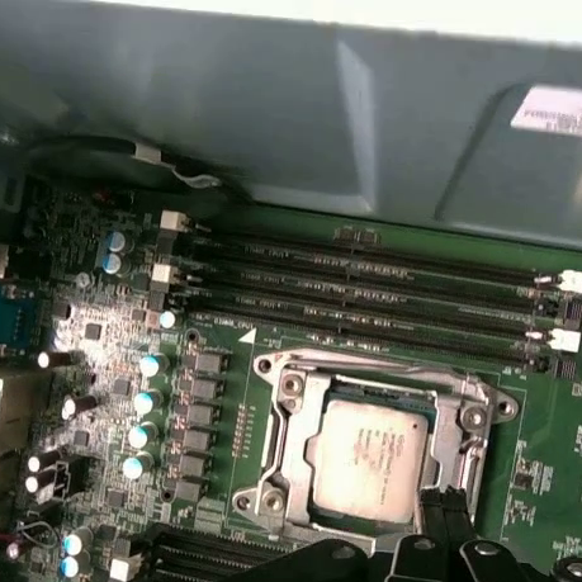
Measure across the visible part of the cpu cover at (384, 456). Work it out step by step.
Physical size ≈ 8.3 cm
Endpoints: (265, 436), (482, 473)
Apparent size = √((482 − 265)² + (473 − 436)²) = 220 px
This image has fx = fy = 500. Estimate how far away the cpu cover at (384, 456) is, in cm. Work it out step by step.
Depth = focal length × physical size / apparent size = 500 × 8.3 / 220 = 18.9 cm
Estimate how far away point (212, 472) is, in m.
0.202
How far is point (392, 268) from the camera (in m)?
0.194
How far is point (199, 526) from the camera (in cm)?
20.2
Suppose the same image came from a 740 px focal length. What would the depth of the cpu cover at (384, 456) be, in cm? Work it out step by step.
Depth = focal length × physical size / apparent size = 740 × 8.3 / 220 = 27.9 cm
